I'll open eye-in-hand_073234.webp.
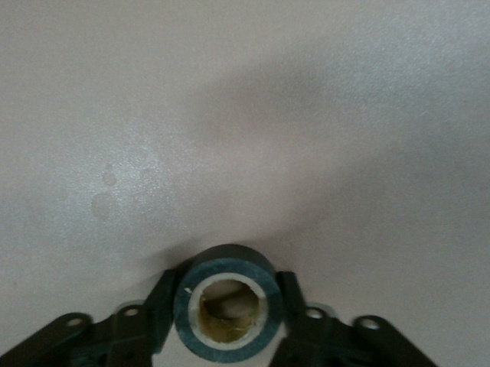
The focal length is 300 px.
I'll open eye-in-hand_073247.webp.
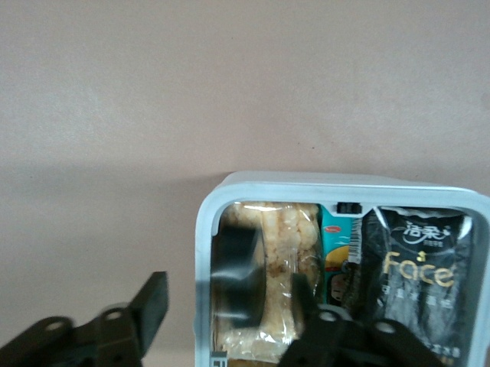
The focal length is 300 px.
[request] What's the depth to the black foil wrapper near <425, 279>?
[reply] around 13.4 cm
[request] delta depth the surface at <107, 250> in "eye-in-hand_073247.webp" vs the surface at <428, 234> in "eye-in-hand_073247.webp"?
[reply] around 12.8 cm
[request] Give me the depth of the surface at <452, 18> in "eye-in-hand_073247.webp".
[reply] around 23.8 cm
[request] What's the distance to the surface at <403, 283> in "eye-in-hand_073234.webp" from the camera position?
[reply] around 15.0 cm
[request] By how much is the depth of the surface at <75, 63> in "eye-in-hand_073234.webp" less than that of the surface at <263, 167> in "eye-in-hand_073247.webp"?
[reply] 12.0 cm
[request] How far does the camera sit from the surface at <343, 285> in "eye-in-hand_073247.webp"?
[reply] around 16.5 cm
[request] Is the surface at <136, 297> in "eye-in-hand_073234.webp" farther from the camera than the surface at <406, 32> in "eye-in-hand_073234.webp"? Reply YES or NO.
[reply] YES
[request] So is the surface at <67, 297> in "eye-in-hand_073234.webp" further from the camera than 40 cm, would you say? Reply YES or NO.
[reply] NO
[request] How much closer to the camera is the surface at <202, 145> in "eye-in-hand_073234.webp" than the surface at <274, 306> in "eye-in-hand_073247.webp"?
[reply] 3.5 cm
